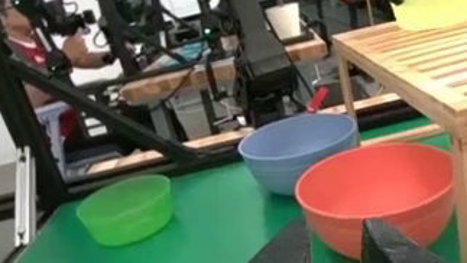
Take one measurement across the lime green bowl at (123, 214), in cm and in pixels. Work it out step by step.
True span ≈ 10.6 cm
Opposite edges: (84, 226), (170, 197)
Span in pixels = sqrt((170 - 84)^2 + (226 - 197)^2) = 91 px
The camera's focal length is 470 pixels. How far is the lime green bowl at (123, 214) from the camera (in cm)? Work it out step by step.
Depth = focal length * true span / span in pixels = 470 * 10.6 / 91 = 54.7 cm
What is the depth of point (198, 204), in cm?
63.6
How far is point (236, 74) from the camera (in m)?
0.710
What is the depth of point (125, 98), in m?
1.905
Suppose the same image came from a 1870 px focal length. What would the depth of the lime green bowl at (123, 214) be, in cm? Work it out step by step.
Depth = focal length * true span / span in pixels = 1870 * 10.6 / 91 = 217.8 cm
